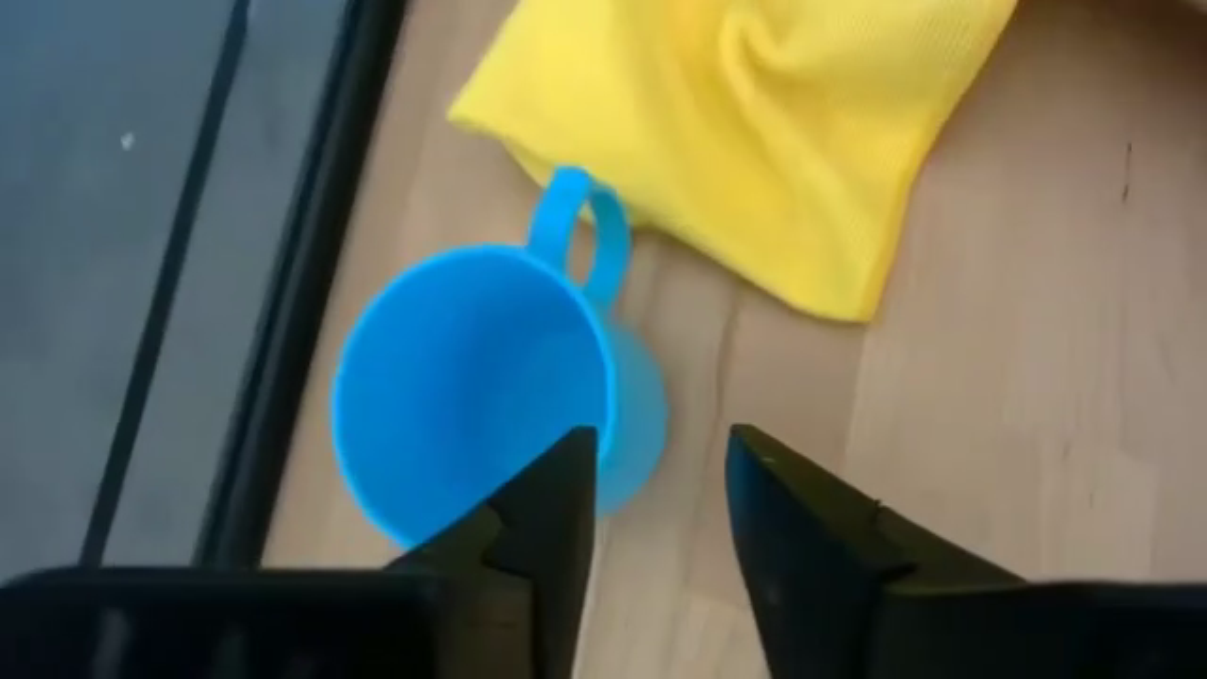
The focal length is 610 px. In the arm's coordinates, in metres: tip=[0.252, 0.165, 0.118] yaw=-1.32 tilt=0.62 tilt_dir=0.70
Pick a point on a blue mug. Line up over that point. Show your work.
Blue mug: at (487, 400)
Where the gripper would land: (735, 463)
Gap right in the image ≈ -0.068 m
Gap up in the image ≈ 0.017 m
Image right, in the arm's axes = (cos(yaw), sin(yaw)) = (cos(-1.32), sin(-1.32)) = (0.248, -0.969)
Image up, in the arm's axes = (-sin(yaw), cos(yaw)) = (0.969, 0.248)
Move = gap right × image right + gap up × image up = -0.068 × (0.248, -0.969) + 0.017 × (0.969, 0.248) = (0.000, 0.070) m
Goal = tip + move = (0.252, 0.165) + (0.000, 0.070) = (0.252, 0.235) m
Distance to move = √(0.000² + 0.070²) = 0.070 m
Lined up already (within 0.02 m)? 0.070 ≥ 0.02, so no
